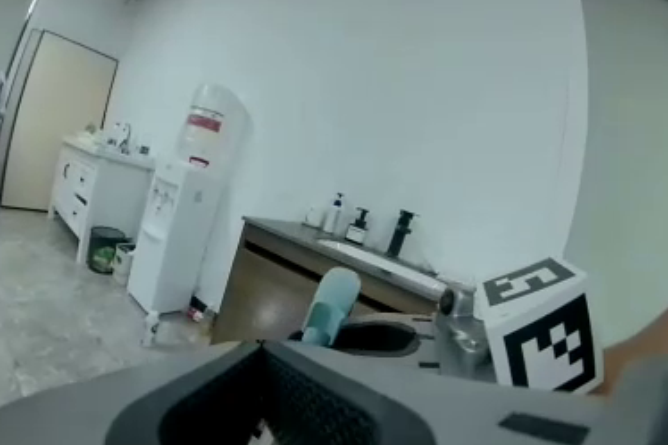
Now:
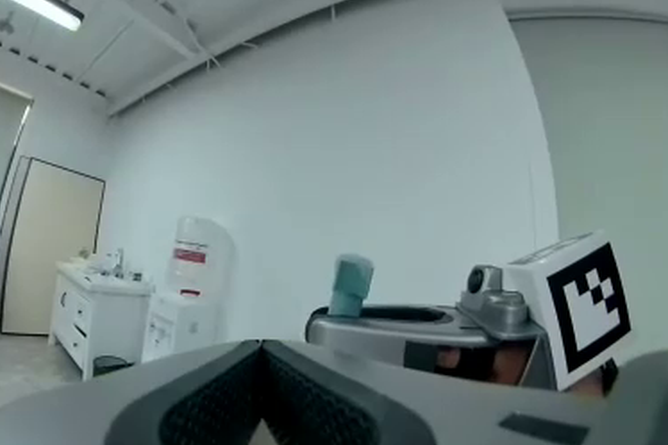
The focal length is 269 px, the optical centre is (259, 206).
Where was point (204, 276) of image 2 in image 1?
[216, 146]
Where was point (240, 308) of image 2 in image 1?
[250, 186]
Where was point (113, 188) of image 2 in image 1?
[127, 67]
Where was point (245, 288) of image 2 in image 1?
[256, 164]
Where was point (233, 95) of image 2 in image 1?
out of view
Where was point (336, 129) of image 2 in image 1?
[379, 16]
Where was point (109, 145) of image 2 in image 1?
[127, 23]
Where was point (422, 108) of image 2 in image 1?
[472, 12]
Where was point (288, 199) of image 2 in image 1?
[316, 78]
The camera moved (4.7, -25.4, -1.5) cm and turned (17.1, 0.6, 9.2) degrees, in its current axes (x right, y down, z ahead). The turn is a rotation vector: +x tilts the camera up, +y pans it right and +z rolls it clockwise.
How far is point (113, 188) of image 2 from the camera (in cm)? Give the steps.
Same point in image 1: (127, 67)
Lens distortion: too large to triangulate
Depth ≈ 298.4 cm
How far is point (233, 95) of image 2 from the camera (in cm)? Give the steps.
Same point in image 1: out of view, so can't triangulate
Depth ≈ 204.4 cm
